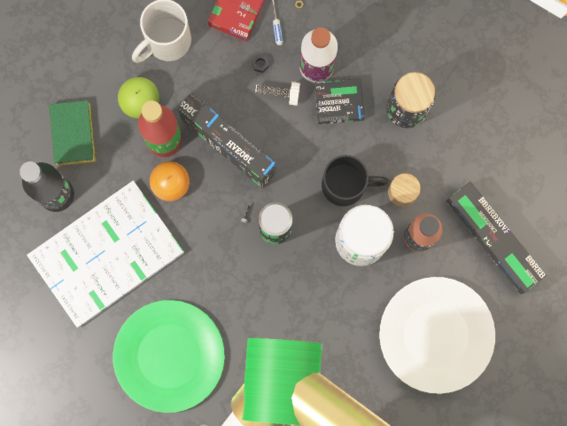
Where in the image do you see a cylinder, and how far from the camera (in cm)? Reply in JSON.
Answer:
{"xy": [404, 190], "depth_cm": 205.1}

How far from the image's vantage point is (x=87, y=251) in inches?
81.02

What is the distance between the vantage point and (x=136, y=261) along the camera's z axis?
2056mm

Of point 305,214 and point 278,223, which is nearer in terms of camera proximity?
point 278,223

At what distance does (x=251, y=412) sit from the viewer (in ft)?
5.554

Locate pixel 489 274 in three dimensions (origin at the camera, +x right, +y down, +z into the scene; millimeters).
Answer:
(343, 103, 2080)

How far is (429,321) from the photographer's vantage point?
81.30 inches

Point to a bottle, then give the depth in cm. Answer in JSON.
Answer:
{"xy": [46, 185], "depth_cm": 192.3}

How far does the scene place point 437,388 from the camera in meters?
2.038

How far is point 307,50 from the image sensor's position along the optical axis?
198.0cm

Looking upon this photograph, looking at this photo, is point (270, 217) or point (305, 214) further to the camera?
point (305, 214)

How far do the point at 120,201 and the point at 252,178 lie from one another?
0.221 meters

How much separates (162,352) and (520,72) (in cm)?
76.7

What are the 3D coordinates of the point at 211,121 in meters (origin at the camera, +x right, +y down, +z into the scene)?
(-0.116, -0.148, 2.013)

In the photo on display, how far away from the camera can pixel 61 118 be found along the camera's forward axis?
2083mm

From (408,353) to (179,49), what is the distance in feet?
2.069

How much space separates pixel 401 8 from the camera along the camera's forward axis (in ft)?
7.020

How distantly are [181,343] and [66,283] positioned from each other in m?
0.212
